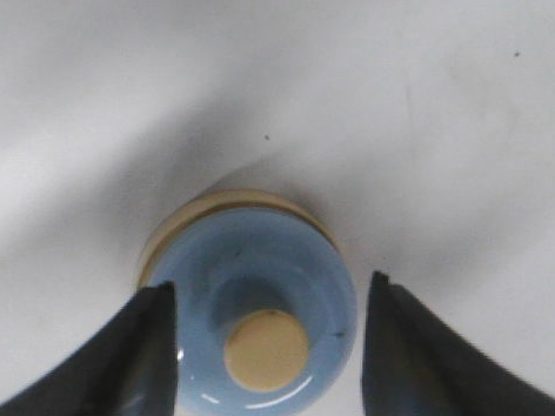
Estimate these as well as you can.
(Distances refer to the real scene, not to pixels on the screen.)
distance from the point at (x=360, y=56) to the point at (x=542, y=98) is roughly 2.4 in
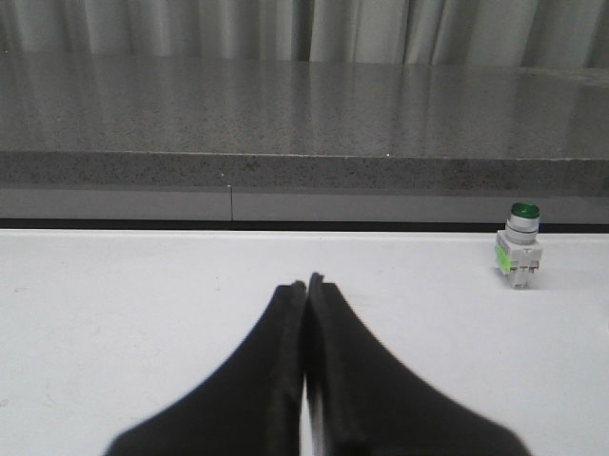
distance from the point at (x=102, y=157) to the point at (x=258, y=364) is roughly 18.9 in
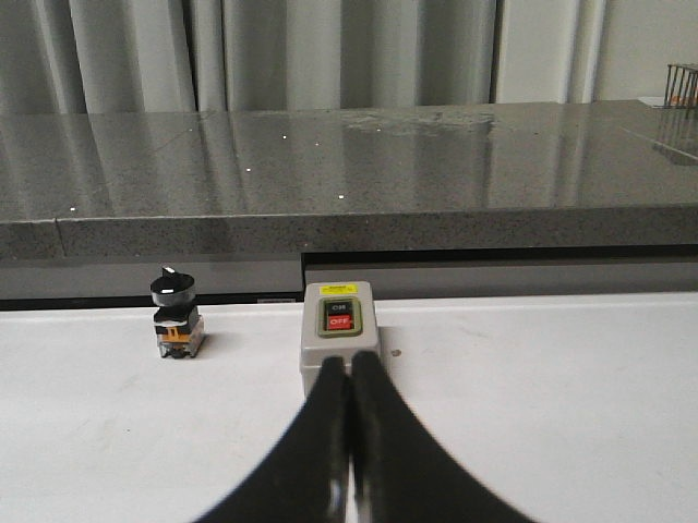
distance from the point at (x=290, y=177) to the point at (x=694, y=71) is roughly 31.4 in
